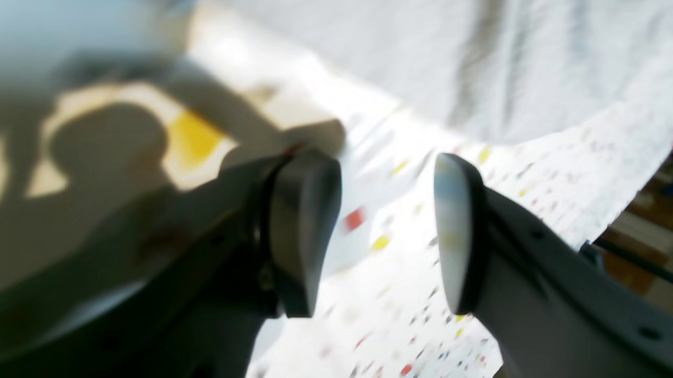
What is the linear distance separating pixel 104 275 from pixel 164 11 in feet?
0.200

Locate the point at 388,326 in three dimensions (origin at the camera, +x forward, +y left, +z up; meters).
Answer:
(0.203, -0.029, -0.075)

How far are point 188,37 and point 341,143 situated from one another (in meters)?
0.053

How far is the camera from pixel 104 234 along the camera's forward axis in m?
0.089

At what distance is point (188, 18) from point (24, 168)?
0.041 m

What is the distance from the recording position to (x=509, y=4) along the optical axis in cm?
13.7

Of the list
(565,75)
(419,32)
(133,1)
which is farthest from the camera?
(565,75)

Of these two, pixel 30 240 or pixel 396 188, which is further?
pixel 396 188

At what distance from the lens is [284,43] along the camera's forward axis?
0.305 feet

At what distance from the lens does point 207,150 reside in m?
0.094

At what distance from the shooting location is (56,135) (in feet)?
0.245

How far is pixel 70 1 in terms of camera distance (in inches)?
2.62

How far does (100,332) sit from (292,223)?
0.122ft

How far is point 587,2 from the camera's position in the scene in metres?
0.171

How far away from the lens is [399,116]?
13.0cm

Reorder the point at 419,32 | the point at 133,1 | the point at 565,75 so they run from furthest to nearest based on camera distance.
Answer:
1. the point at 565,75
2. the point at 419,32
3. the point at 133,1

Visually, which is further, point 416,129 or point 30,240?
point 416,129

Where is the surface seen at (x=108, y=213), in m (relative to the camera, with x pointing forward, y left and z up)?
(0.087, 0.049, -0.005)

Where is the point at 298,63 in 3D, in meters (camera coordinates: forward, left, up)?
(0.098, 0.009, 0.032)

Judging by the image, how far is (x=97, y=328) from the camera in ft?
0.195

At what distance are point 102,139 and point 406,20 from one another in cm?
8.5

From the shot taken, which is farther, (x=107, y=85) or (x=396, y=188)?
(x=396, y=188)

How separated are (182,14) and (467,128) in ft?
0.344
